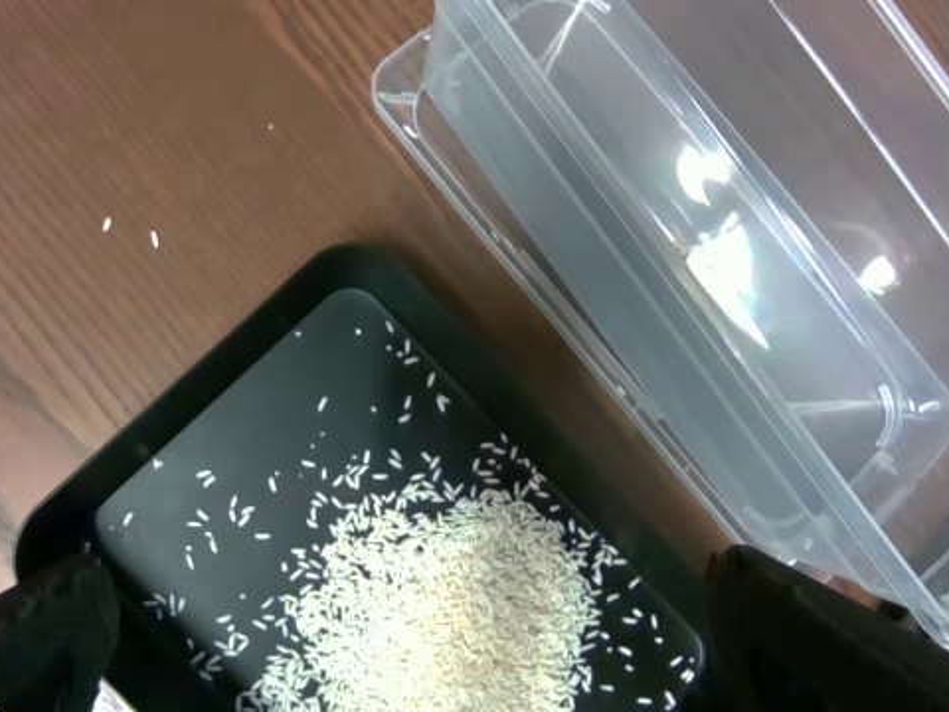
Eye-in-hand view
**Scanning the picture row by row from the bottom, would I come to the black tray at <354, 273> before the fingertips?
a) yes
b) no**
b

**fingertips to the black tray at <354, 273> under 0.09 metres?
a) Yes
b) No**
b

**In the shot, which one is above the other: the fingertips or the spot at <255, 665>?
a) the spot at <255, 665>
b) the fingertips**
b

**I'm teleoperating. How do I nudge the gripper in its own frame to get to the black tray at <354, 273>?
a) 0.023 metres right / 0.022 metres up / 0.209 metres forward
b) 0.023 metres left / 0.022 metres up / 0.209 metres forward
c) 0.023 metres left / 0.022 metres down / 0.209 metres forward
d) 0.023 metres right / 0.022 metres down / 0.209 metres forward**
c

